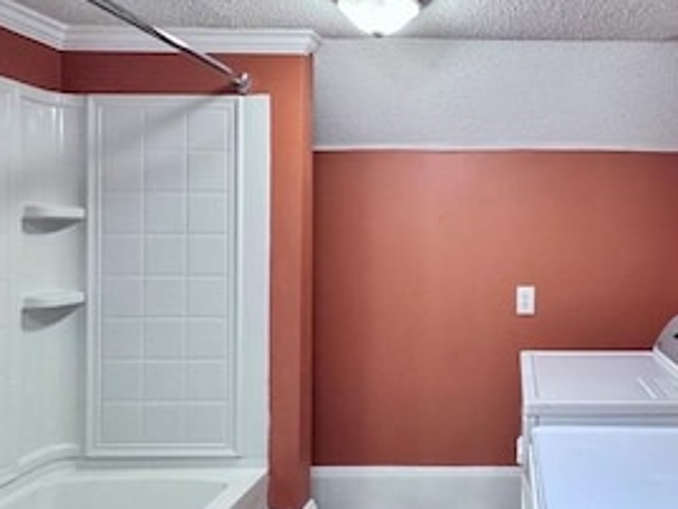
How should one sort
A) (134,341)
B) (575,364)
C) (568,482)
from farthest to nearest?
(134,341) > (575,364) > (568,482)

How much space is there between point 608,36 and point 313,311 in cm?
161

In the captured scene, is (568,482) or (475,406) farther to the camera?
(475,406)

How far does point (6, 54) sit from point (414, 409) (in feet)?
6.36

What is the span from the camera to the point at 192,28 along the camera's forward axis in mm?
2722

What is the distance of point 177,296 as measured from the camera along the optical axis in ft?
9.54

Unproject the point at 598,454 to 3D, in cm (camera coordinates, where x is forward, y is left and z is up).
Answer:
(141, -54, -42)

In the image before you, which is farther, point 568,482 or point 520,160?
point 520,160

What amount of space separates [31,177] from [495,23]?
167 centimetres

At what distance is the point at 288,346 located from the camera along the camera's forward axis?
9.19ft

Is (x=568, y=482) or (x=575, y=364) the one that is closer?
(x=568, y=482)

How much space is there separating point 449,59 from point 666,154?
3.21ft

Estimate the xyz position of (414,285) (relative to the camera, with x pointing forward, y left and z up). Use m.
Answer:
(3.04, -0.34, -0.13)

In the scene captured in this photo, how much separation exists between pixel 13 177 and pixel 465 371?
1.76 meters

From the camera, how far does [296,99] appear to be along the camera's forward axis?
2.74 metres

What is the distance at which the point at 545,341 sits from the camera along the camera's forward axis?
2.91 meters

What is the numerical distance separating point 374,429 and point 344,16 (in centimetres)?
169

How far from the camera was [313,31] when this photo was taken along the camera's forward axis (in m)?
2.67

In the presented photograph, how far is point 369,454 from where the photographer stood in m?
3.13

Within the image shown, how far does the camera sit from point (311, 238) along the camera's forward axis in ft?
9.77

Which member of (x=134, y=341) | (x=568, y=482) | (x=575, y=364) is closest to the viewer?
(x=568, y=482)

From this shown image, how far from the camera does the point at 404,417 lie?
122 inches

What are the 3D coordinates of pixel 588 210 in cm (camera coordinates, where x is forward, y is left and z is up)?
(284, -104, 18)
